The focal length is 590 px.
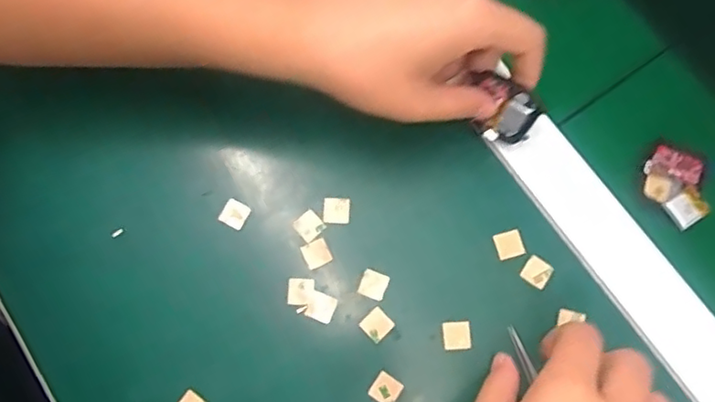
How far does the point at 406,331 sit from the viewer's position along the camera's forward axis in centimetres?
34.7

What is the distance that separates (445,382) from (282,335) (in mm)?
98

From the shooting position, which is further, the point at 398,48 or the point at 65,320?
the point at 65,320

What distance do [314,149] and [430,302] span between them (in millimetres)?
118

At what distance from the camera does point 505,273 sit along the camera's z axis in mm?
354

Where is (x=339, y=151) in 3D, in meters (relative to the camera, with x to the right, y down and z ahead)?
(-0.011, -0.031, 0.371)

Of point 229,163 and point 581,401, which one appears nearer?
point 581,401

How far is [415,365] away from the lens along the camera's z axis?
13.43 inches

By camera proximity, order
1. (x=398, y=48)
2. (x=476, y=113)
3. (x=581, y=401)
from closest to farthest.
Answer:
(x=581, y=401) < (x=398, y=48) < (x=476, y=113)

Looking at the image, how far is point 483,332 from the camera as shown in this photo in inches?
13.59

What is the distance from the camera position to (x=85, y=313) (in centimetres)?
34.8

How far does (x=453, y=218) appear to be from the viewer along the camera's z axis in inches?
14.22

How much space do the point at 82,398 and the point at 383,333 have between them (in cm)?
17.4

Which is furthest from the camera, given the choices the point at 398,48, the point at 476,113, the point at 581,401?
the point at 476,113

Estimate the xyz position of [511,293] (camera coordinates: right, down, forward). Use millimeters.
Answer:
(91, 55, 351)

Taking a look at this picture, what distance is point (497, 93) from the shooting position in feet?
1.130

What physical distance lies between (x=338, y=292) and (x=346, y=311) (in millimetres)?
12

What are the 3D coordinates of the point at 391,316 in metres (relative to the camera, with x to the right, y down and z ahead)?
(0.020, 0.068, 0.349)

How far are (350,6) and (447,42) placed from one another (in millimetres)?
52

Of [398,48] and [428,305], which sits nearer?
[398,48]

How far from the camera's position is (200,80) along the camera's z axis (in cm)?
36.8

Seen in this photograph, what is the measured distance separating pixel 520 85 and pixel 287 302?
18.5 centimetres

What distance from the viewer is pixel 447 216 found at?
36.1 centimetres
